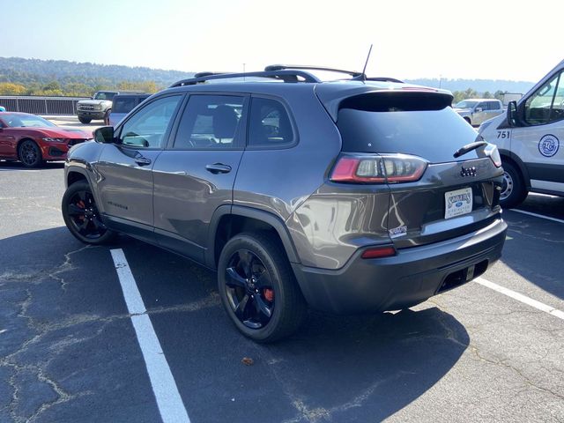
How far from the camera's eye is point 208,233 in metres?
3.89

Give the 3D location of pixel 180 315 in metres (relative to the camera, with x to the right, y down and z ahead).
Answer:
(-0.81, 0.83, 4.05)

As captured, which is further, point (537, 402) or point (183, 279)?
point (183, 279)

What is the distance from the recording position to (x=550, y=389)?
3.06 meters

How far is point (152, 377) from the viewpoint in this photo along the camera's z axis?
3148mm

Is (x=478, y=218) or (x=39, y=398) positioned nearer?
(x=39, y=398)

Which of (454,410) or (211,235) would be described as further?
(211,235)

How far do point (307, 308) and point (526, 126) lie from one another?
555 cm

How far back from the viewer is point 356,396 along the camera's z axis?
2.99 m

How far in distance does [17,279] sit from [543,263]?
5247 millimetres

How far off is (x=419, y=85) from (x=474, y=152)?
62cm

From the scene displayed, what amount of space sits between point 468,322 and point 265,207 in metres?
1.90

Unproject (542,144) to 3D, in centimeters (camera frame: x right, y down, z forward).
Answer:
(368, -94, 719)

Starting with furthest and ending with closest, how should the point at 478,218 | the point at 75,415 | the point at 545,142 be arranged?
the point at 545,142 → the point at 478,218 → the point at 75,415

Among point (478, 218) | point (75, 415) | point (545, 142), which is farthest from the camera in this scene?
point (545, 142)

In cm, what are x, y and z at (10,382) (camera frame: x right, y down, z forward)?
(-164, 104, 308)

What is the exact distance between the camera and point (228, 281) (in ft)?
12.4

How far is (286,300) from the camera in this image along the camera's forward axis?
10.9ft

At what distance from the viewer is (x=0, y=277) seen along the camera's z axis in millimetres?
4797

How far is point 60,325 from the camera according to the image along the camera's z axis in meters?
3.83

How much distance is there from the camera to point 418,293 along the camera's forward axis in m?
3.13

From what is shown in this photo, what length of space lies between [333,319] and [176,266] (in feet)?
6.25

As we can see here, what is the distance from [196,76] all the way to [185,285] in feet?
6.38
